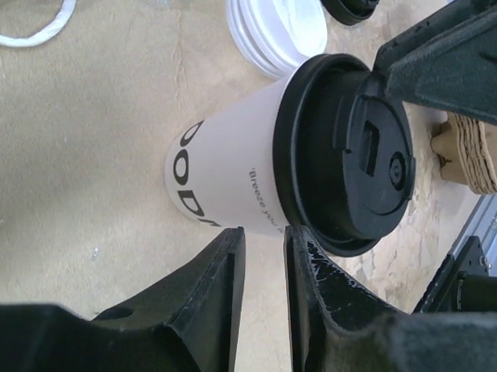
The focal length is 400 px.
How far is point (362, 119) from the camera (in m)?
0.155
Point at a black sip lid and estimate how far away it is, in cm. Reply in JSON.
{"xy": [343, 147], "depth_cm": 14.4}
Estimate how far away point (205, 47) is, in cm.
26.4
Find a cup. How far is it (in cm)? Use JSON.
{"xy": [299, 160], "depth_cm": 15.1}
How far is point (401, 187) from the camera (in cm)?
18.5
